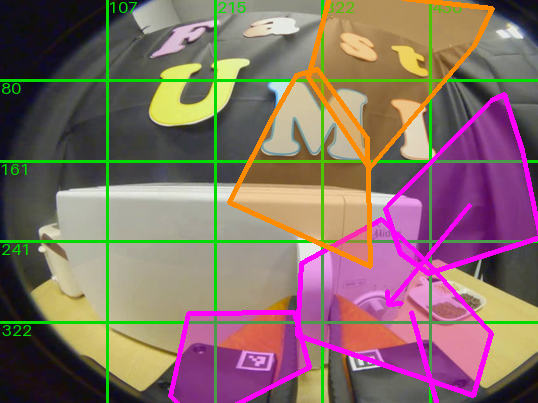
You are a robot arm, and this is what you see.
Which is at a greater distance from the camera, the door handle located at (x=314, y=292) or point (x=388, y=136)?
point (x=388, y=136)
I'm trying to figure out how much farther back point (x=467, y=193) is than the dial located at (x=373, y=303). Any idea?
422 mm
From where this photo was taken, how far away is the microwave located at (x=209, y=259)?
158 mm
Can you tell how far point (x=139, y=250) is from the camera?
167 mm
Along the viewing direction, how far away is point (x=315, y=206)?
147 mm
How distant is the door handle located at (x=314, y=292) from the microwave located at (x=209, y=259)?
89 mm
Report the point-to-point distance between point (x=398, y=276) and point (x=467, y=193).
838 mm
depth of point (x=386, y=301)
144 mm
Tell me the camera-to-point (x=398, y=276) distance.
149 mm
